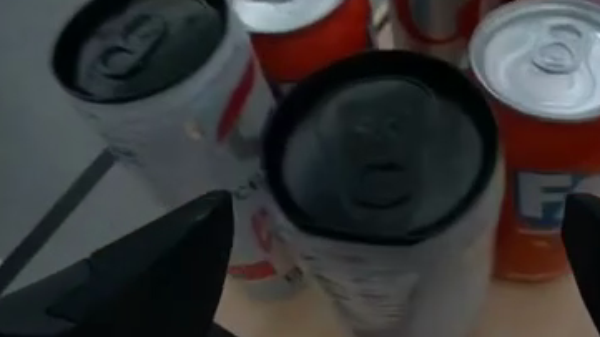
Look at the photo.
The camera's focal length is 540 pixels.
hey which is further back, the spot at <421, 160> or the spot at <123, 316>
The spot at <421, 160>.
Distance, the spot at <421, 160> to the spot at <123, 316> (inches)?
3.1 inches.
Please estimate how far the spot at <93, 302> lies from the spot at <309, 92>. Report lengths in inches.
3.4 inches.
